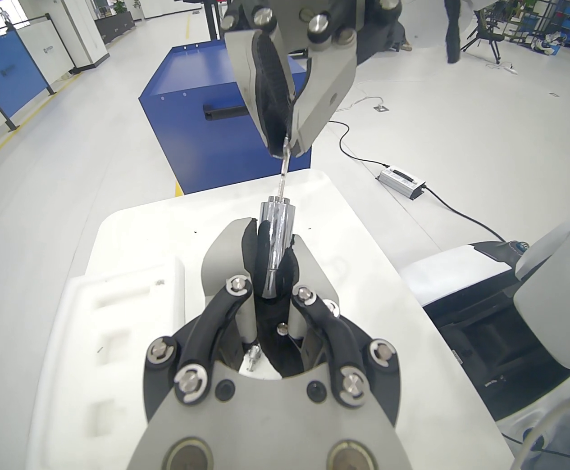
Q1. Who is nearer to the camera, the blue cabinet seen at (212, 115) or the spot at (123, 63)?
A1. blue cabinet seen at (212, 115)

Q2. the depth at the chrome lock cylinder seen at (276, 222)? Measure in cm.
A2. 11

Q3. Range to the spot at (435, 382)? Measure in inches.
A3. 11

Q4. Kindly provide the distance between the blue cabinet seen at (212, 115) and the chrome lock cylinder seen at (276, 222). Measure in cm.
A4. 49

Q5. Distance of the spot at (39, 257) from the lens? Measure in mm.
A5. 1160

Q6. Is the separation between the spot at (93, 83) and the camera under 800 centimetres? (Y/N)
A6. Y

